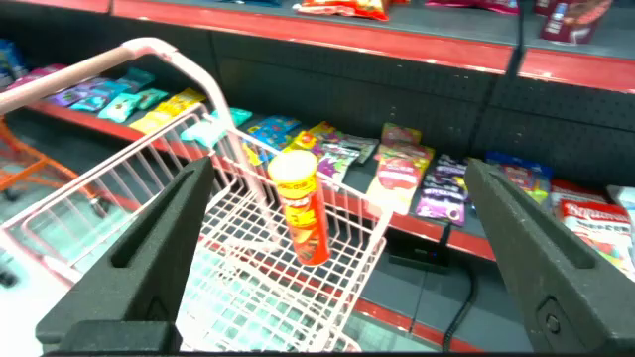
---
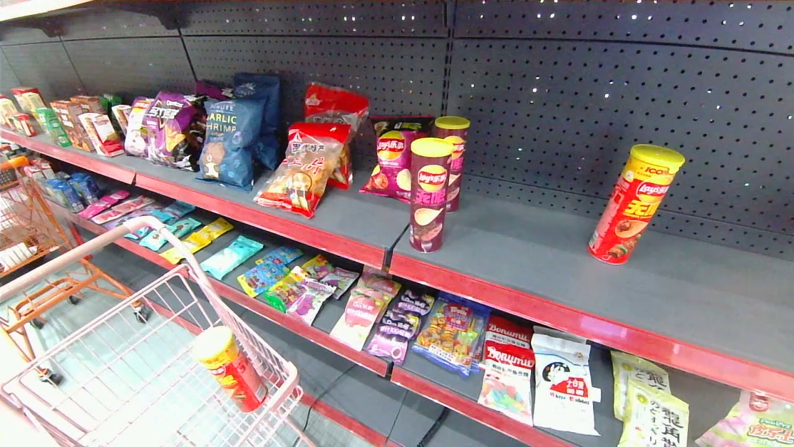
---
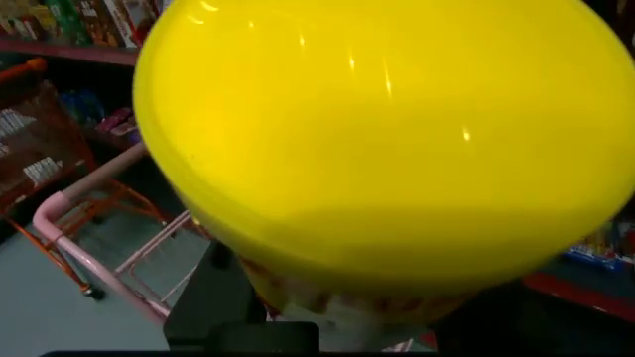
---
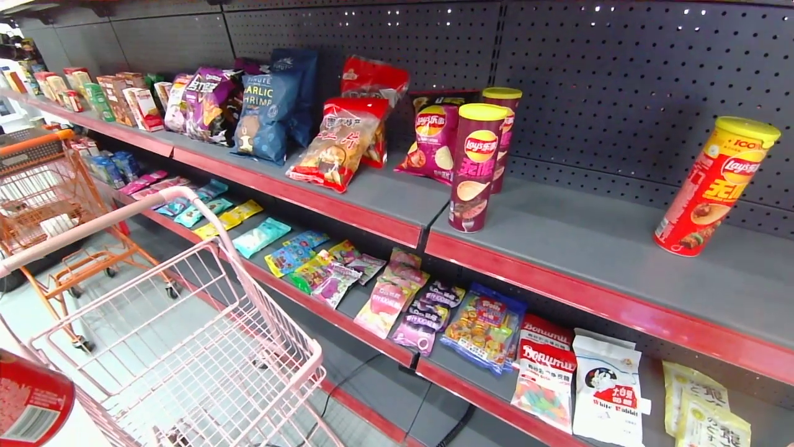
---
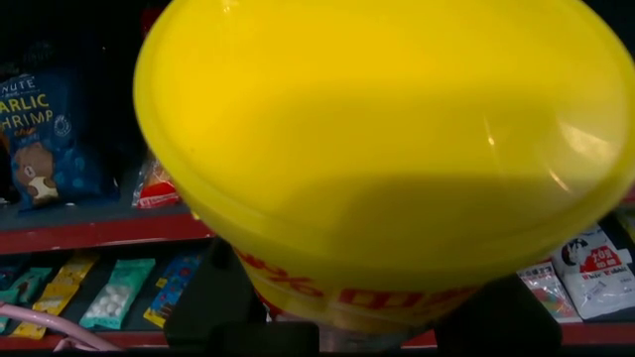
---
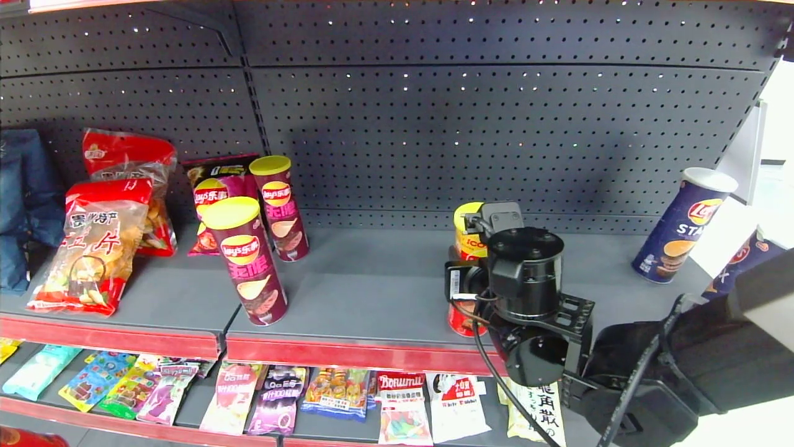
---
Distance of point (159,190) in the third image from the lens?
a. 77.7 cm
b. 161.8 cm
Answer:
b. 161.8 cm
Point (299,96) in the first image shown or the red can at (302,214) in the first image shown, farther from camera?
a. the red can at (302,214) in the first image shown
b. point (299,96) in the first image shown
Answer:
b. point (299,96) in the first image shown
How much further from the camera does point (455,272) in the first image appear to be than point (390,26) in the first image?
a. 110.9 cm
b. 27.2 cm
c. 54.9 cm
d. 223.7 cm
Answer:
c. 54.9 cm
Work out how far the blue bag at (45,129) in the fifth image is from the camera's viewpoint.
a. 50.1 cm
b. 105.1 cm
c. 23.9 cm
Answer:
a. 50.1 cm
